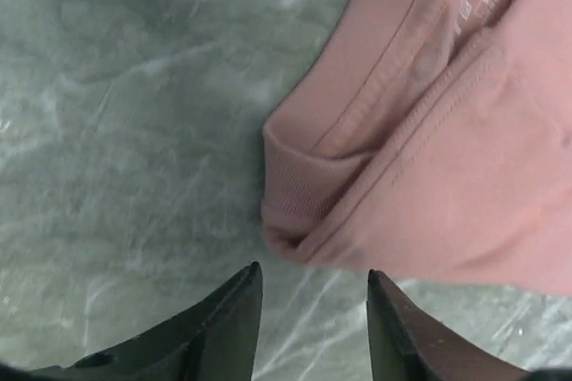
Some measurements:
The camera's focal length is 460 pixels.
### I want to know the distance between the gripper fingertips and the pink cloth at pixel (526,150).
The gap is 10.4 cm.

